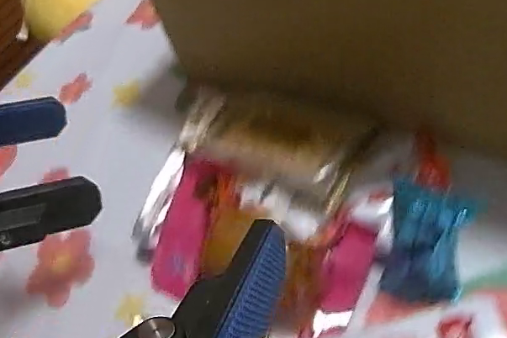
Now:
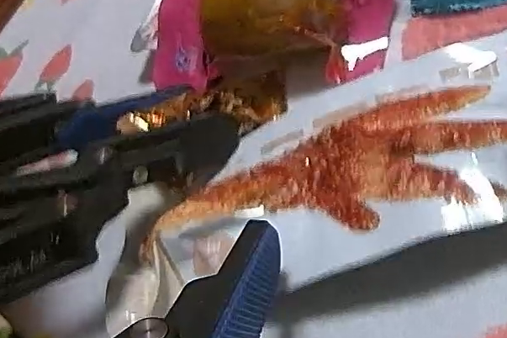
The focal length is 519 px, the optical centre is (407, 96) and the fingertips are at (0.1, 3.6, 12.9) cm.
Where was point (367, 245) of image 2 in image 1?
out of view
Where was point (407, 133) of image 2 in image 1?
out of view
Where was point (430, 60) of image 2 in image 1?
[383, 337]
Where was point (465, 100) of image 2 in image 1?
out of view
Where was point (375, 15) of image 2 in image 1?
[347, 290]
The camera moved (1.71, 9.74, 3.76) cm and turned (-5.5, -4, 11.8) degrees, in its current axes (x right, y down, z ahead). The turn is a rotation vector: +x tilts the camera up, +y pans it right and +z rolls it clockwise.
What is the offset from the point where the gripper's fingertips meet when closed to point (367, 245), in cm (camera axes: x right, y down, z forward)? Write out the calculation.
Same point in image 1: out of view, so can't triangulate
Depth ≈ 12.8 cm
Right of the camera = (x - centre x) · depth / focal length = (367 - 407) · 12.8 / 519 = -1.0 cm
Down from the camera = (y - centre y) · depth / focal length = (245 - 96) · 12.8 / 519 = 3.7 cm
From the fingertips = (right, down, depth) - fingertips = (-1.0, 3.7, 12.8) - (0.1, 3.6, 12.9) = (-1.1, 0.1, -0.1) cm
Between the fingers? yes
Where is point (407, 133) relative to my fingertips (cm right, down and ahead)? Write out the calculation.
Same point in image 1: out of view, so can't triangulate
Depth ≈ 14.0 cm
Right of the camera = (x - centre x) · depth / focal length = (407 - 407) · 14.0 / 519 = 0.0 cm
Down from the camera = (y - centre y) · depth / focal length = (133 - 96) · 14.0 / 519 = 1.0 cm
From the fingertips = (right, down, depth) - fingertips = (0.0, 1.0, 14.0) - (0.1, 3.6, 12.9) = (-0.1, -2.6, 1.1) cm
Between the fingers? no
